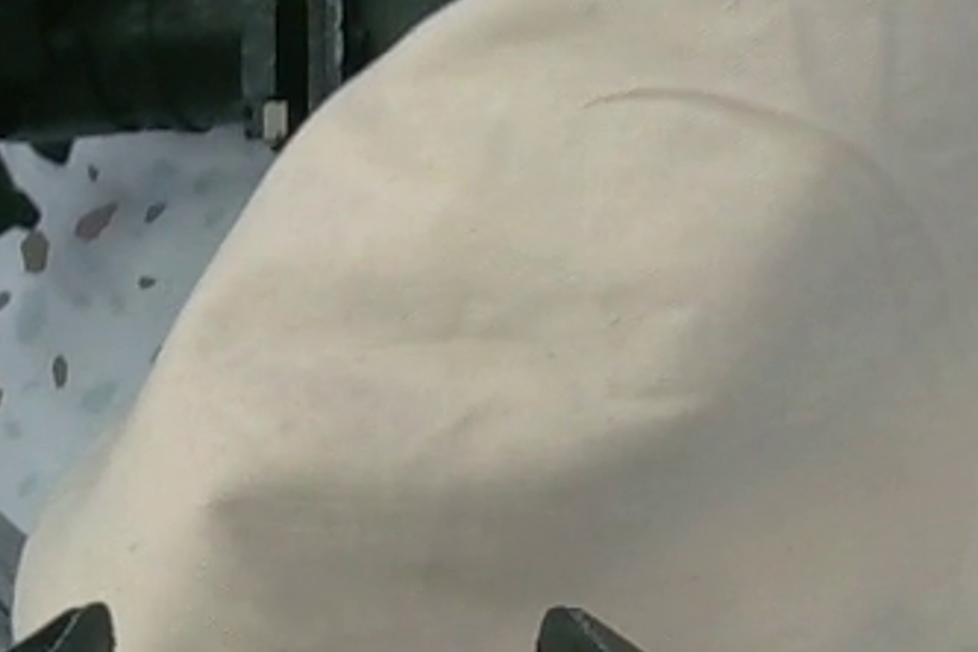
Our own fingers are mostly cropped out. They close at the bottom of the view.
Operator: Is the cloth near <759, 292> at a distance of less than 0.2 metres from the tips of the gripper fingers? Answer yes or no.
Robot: Yes.
